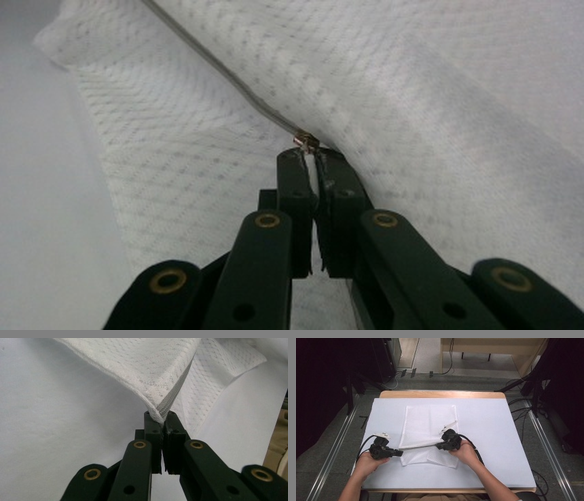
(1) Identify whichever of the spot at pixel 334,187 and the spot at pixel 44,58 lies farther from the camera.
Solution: The spot at pixel 44,58
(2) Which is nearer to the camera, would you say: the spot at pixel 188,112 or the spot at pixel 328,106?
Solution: The spot at pixel 328,106
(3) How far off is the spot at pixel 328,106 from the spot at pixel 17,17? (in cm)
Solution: 23.3 cm
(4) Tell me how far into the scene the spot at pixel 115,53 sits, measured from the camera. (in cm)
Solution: 16.7 cm
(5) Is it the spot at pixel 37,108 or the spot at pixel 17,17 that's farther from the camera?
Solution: The spot at pixel 17,17
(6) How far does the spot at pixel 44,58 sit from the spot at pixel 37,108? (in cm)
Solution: 3.4 cm
